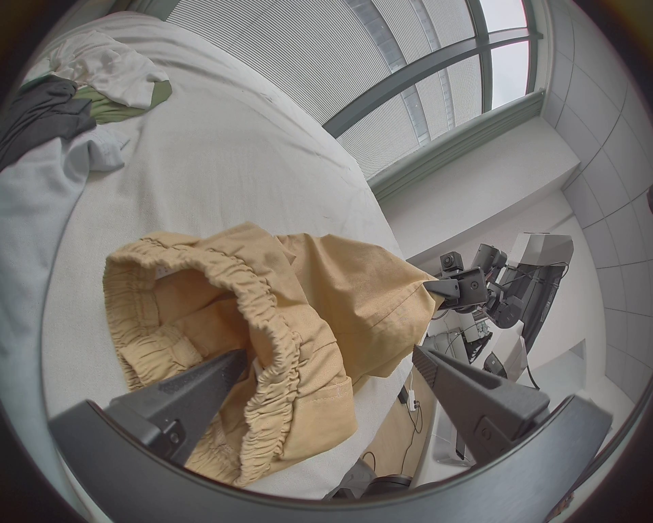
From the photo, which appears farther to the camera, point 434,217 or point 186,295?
point 434,217

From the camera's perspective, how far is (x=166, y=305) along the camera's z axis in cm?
10.0

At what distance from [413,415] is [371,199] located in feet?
5.757

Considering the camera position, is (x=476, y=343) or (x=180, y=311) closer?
(x=180, y=311)

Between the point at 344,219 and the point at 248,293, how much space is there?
1.471 feet

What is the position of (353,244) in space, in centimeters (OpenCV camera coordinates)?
(3.3, -2.2, 21.3)

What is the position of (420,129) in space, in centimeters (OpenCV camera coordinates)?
(86.5, -121.5, 126.3)

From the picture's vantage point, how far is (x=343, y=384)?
0.330ft

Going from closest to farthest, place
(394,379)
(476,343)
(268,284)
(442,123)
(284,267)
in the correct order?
(268,284) < (284,267) < (394,379) < (442,123) < (476,343)

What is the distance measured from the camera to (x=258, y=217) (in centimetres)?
24.0

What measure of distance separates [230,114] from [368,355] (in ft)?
1.625

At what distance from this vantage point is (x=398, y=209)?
1.929 m

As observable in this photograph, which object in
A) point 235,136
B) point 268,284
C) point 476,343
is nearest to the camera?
point 268,284

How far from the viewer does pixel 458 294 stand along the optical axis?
0.212 meters

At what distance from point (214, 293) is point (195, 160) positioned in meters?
0.191

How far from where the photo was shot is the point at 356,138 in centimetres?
128.8

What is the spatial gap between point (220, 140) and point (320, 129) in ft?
3.160

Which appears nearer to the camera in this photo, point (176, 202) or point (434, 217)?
point (176, 202)

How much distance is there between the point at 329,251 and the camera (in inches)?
8.90

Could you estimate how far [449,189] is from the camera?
5.258 feet

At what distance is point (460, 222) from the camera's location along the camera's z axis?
157.3 centimetres

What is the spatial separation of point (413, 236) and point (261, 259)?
204.3cm

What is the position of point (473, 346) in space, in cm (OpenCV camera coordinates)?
(182.8, 105.8, 166.6)
